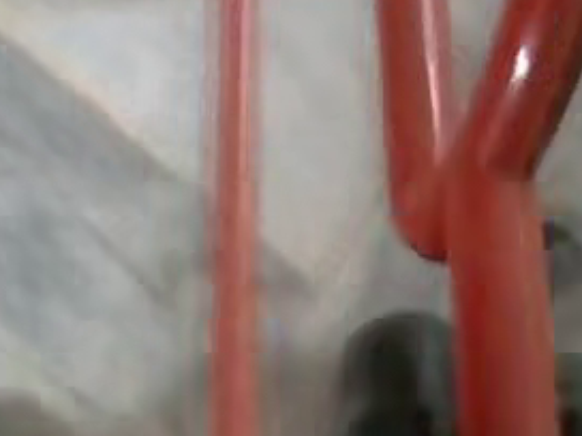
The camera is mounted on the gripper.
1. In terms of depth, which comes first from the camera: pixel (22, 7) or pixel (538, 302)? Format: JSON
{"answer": "pixel (538, 302)"}
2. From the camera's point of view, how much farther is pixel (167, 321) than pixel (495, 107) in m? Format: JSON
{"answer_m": 0.607}
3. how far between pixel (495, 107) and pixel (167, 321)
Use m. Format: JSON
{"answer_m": 0.623}
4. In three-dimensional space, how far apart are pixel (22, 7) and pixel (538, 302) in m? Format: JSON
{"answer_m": 0.696}
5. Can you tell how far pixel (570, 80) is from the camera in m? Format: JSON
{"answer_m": 0.063}
